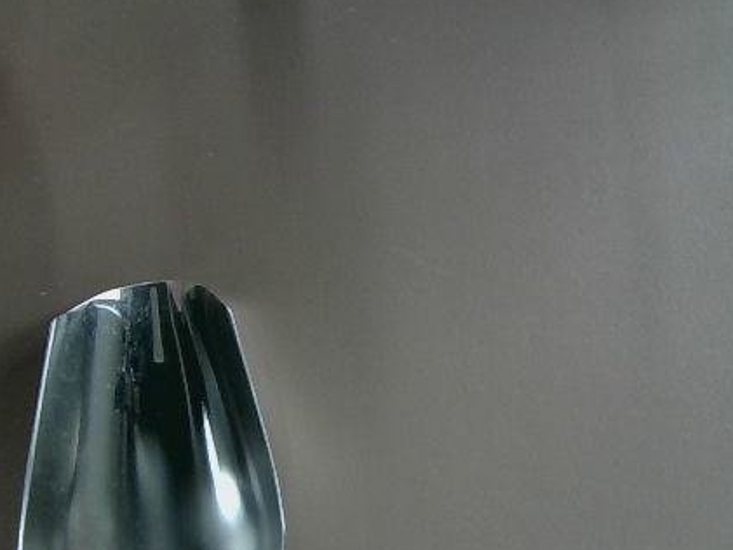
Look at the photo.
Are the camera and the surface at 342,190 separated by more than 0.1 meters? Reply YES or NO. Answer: YES
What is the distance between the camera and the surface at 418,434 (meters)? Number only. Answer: 0.337
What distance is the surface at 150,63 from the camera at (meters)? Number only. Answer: 0.339
